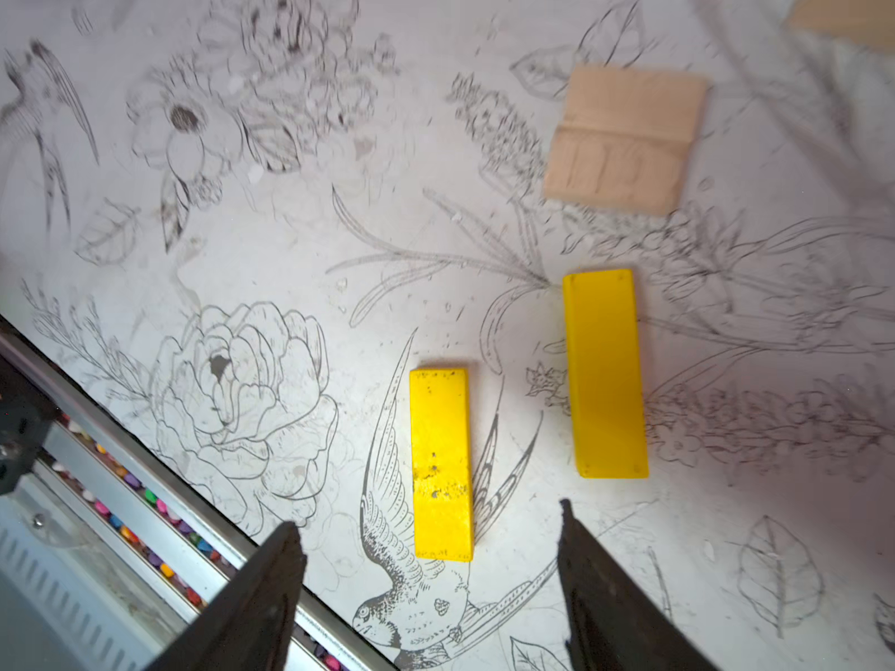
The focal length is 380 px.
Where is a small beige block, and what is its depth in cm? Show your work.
Location: (625, 136)
Edges: (560, 124), (689, 148)
Size in the image = √((689 - 560)² + (148 - 124)²) = 131 px
Real size ≈ 5.9 cm
Distance = focal length · real size / size in the image = 380 · 5.9 / 131 = 17.1 cm
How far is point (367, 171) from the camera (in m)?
0.220
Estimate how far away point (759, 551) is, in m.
0.176
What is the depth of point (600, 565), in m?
0.077
